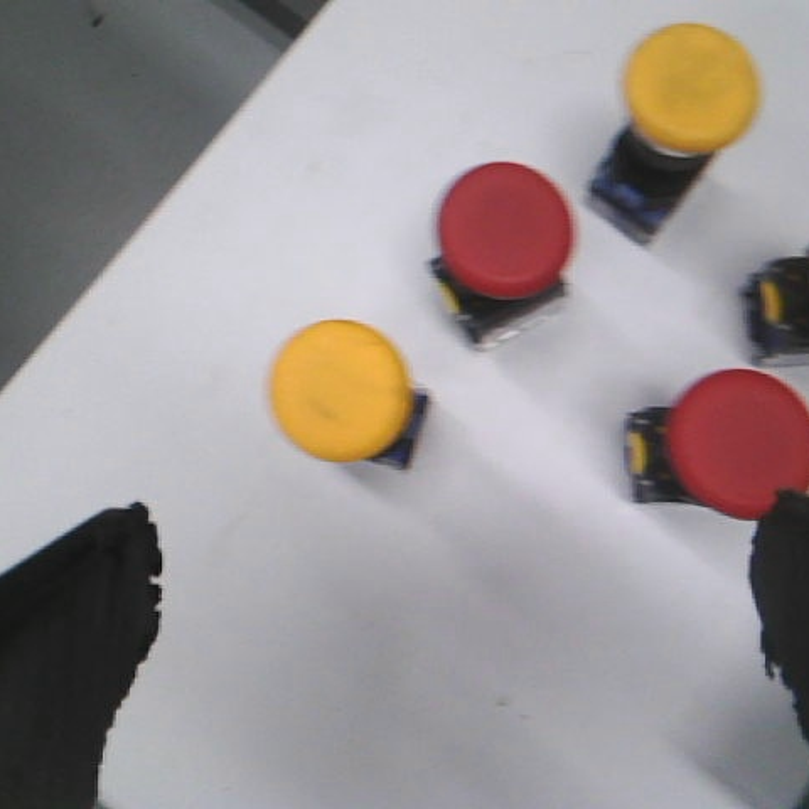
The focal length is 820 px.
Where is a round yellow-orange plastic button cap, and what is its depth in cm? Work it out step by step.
Location: (693, 76)
Endpoints: (626, 88), (759, 88)
Apparent size = 759 − 626 = 133 px
Actual size ≈ 3.6 cm
Depth = focal length × actual size / apparent size = 820 × 3.6 / 133 = 22.2 cm
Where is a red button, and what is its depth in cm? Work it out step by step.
Location: (506, 218)
Endpoints: (505, 162), (505, 297)
Apparent size = 297 − 162 = 135 px
Actual size ≈ 3.8 cm
Depth = focal length × actual size / apparent size = 820 × 3.8 / 135 = 23.1 cm
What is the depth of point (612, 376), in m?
0.289
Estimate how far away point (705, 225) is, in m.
0.299
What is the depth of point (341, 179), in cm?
30.6
